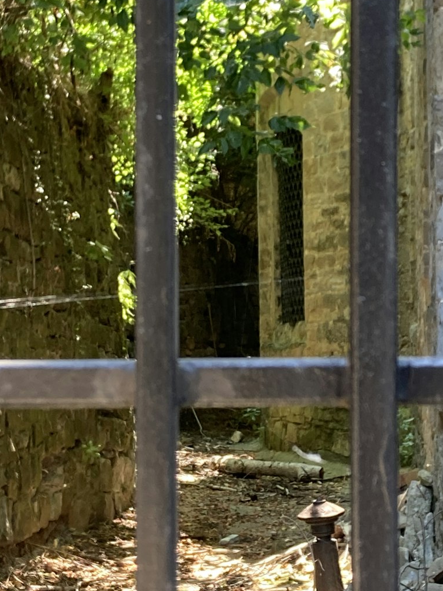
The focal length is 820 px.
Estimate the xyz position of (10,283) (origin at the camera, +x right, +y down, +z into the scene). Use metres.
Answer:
(-1.11, -0.06, 4.28)

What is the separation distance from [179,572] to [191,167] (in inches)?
178

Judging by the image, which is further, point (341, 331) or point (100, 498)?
point (341, 331)

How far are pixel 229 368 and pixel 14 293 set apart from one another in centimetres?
379

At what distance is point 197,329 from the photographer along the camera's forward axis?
533 inches

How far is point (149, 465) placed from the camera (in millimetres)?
682

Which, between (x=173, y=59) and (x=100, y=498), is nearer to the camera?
(x=173, y=59)

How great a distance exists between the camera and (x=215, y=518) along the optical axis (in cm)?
603

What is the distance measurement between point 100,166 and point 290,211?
15.3 feet

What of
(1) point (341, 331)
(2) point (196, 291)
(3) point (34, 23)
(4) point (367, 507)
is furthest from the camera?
(2) point (196, 291)

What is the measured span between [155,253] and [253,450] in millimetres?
9315

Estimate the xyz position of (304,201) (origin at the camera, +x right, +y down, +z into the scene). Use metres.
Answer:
(0.97, -1.10, 9.56)

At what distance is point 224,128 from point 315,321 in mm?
5288

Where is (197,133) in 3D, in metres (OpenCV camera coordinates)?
(-0.28, -1.93, 9.79)

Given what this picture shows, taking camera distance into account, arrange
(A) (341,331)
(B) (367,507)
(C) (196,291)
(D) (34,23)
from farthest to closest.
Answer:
(C) (196,291), (A) (341,331), (D) (34,23), (B) (367,507)

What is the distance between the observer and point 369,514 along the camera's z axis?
67 cm

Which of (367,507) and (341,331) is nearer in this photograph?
(367,507)

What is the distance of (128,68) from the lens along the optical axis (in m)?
5.06

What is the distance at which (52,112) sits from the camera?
4928mm

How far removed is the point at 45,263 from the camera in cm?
475

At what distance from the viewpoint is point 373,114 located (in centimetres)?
70

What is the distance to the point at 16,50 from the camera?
4.35 meters

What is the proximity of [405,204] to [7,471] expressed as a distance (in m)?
5.08
